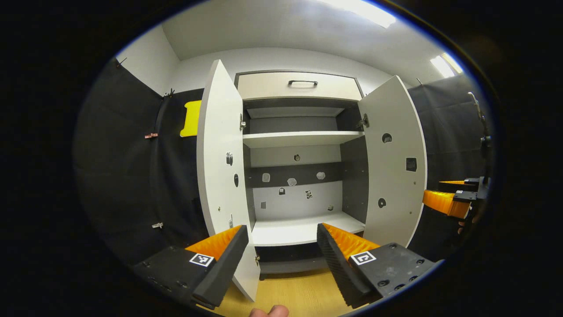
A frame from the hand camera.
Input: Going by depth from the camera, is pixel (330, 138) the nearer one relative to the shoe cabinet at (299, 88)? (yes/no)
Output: No
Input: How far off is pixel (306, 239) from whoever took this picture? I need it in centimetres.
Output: Around 13 centimetres
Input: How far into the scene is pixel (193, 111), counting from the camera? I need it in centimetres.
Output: Around 23 centimetres
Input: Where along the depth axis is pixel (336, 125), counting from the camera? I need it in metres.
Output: Around 0.22 metres
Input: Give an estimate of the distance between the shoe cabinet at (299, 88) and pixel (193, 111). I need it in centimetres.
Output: Around 22 centimetres
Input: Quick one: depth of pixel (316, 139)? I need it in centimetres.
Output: Around 17 centimetres
